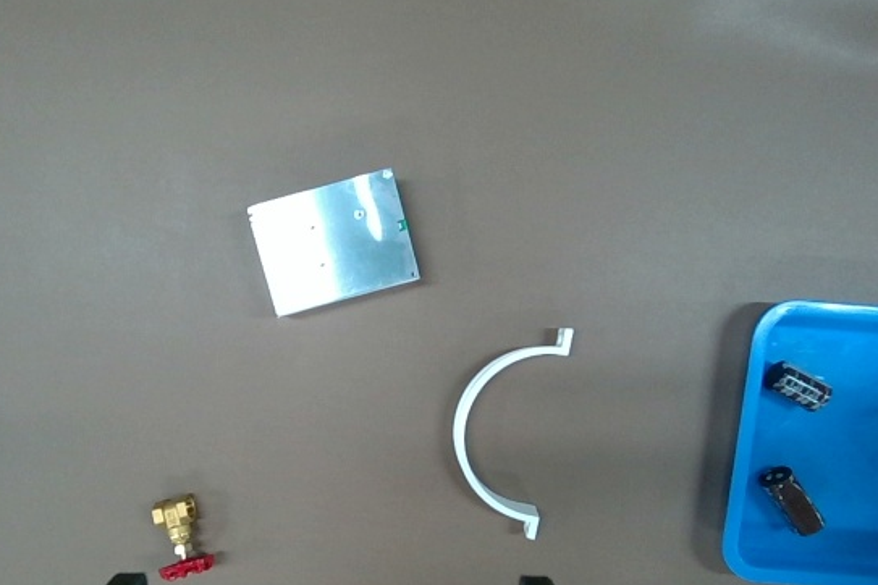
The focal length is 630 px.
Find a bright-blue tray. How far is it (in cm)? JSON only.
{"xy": [831, 446], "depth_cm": 59.5}
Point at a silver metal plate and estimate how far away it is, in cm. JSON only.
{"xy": [332, 241], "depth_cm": 54.6}
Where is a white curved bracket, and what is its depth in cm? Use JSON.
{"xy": [516, 511], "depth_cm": 58.3}
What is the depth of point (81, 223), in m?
0.582
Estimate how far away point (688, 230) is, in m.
0.576
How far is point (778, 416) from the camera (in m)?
0.592
